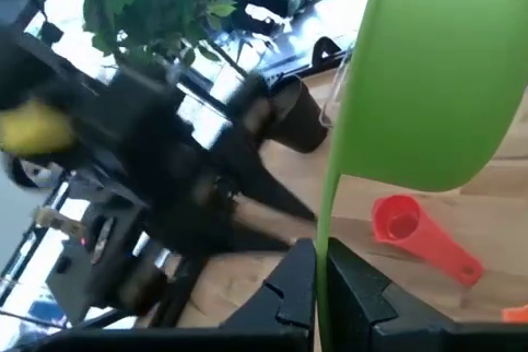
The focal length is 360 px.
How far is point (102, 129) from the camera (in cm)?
18.5
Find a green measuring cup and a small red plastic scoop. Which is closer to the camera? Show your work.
Green measuring cup: at (445, 49), depth ≈ 9.0 cm
Small red plastic scoop: at (406, 229), depth ≈ 42.1 cm
Depths: 9.0 < 42.1
Closer to the camera: green measuring cup
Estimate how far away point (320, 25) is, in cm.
295.9
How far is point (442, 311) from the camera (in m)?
0.356
